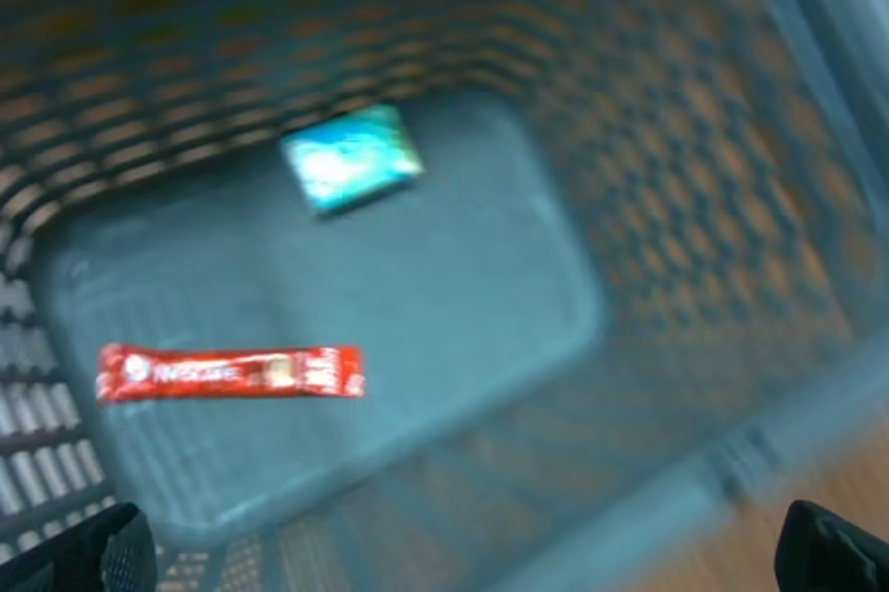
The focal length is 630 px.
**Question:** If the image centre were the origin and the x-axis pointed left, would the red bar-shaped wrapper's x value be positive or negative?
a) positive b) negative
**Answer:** a

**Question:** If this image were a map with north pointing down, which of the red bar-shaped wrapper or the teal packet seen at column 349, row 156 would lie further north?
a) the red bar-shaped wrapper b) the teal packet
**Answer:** a

